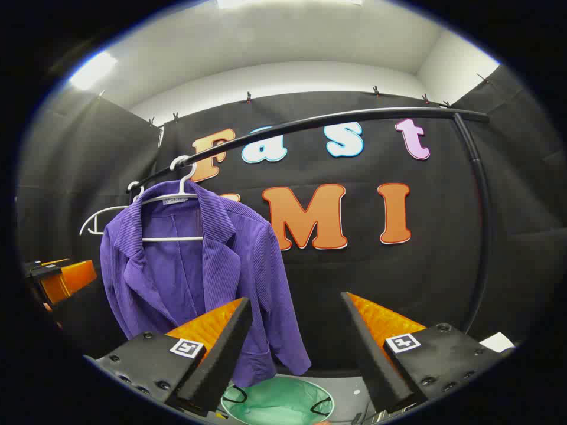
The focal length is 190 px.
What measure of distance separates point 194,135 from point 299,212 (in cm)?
89.6

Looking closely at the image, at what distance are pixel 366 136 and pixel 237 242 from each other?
83.9 centimetres

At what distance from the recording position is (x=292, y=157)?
2.949ft

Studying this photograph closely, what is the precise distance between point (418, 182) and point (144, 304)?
1118 mm

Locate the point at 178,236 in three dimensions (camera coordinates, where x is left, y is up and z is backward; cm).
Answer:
(23.0, -5.9, -36.7)

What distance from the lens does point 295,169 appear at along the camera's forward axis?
88.3 centimetres

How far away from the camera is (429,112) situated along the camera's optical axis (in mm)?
151

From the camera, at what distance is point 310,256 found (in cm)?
81.3

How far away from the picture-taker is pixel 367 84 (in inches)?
35.62

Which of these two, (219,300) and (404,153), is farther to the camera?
(404,153)

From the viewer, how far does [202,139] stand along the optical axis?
102.8 centimetres

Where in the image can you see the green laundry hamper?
[277,401]

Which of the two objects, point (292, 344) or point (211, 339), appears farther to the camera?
point (292, 344)

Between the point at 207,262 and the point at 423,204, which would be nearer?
the point at 207,262

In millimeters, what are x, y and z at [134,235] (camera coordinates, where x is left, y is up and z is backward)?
(299, -49, -290)

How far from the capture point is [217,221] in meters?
0.367

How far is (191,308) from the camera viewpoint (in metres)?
0.367

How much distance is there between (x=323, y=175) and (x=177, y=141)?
995 mm
